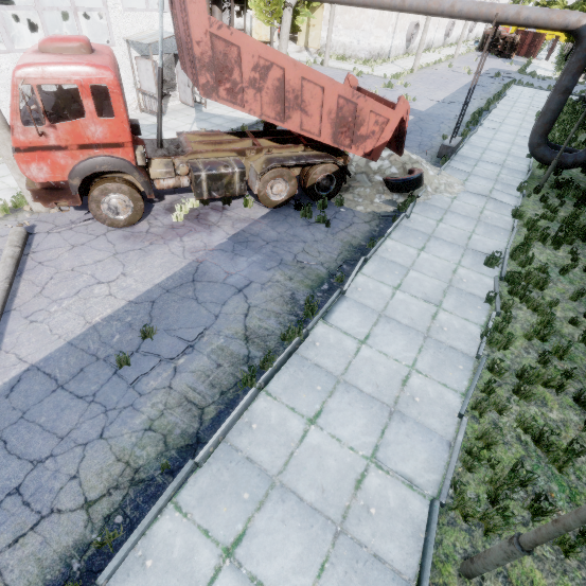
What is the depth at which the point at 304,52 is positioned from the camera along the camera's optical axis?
34.8 metres

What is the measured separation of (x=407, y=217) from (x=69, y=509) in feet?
33.5

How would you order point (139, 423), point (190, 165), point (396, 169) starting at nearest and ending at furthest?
point (139, 423) → point (190, 165) → point (396, 169)

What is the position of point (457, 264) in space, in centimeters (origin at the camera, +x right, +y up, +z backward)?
(438, 78, -903)

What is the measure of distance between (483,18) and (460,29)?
5970cm

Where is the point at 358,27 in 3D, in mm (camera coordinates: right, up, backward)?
(6455, 26118, -32160)

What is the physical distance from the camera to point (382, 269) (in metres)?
8.59

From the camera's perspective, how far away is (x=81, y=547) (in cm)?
415

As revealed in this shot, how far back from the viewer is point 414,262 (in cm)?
894

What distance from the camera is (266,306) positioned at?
7.29m

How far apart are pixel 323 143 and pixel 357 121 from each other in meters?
1.32

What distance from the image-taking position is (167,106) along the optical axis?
17.2 metres

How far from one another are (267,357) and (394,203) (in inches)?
290

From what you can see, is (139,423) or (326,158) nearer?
(139,423)

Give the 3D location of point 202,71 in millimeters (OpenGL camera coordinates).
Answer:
(-1928, 4757, -7059)

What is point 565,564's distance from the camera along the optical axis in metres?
4.45

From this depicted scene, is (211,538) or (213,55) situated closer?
(211,538)

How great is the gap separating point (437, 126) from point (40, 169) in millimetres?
18825

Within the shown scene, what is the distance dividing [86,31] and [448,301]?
25.3 metres

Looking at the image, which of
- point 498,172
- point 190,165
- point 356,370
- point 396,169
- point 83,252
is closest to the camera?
point 356,370

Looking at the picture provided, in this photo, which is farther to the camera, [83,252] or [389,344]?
[83,252]

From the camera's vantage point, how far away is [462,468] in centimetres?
520

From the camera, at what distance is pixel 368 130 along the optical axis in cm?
954
